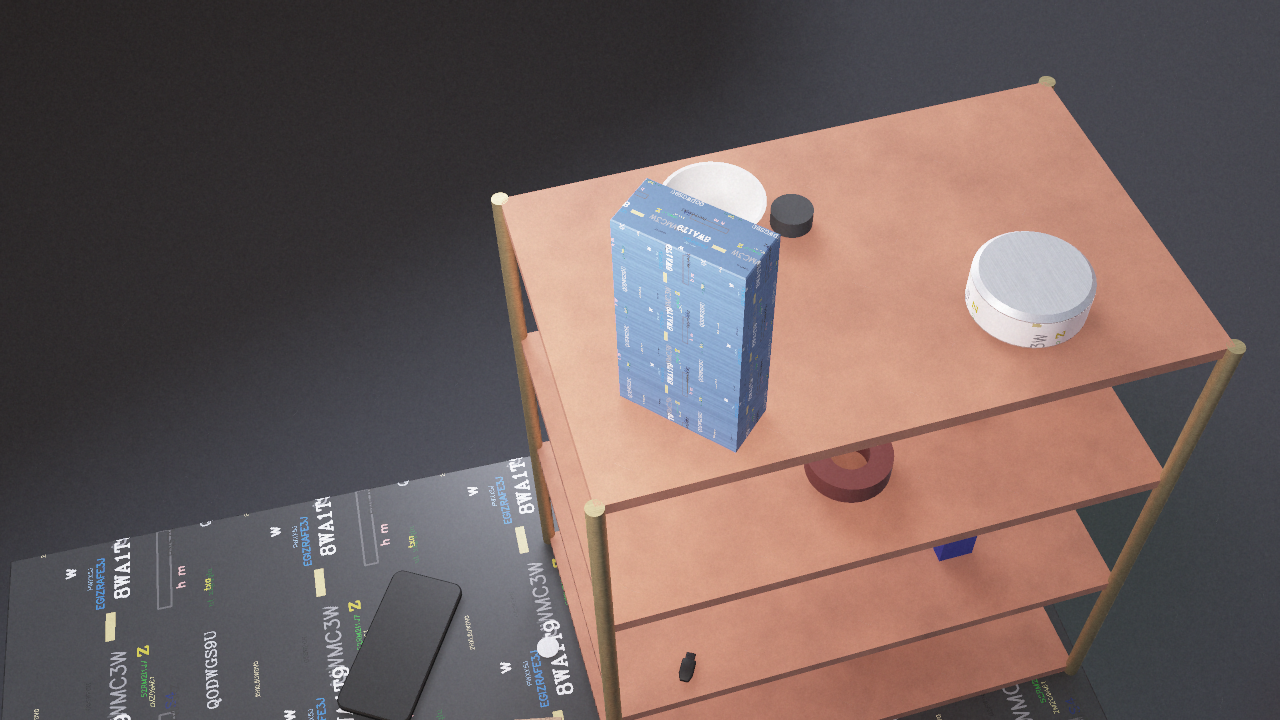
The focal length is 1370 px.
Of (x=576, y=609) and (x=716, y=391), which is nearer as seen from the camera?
(x=716, y=391)

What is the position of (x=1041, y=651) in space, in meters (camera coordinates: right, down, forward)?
(0.394, 0.286, 1.340)

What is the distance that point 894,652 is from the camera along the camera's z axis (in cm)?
134.3

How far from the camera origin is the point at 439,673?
1.352 metres

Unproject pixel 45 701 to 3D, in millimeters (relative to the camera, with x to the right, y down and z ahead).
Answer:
(-585, 336, 1343)

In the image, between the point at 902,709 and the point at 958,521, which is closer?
the point at 958,521

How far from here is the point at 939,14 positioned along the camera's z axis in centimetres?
324.6

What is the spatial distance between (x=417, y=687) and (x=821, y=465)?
509 millimetres

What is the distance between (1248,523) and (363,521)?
5.356 ft

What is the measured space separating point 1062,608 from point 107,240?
2.017 m

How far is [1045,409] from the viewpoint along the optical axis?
3.654 feet

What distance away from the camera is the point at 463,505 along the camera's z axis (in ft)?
4.829

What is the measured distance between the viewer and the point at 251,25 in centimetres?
328.0

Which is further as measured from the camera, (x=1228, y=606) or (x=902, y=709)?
(x=1228, y=606)

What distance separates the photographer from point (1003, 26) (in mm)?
3213

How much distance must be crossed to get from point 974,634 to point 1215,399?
454 mm

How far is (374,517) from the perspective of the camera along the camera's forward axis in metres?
1.465
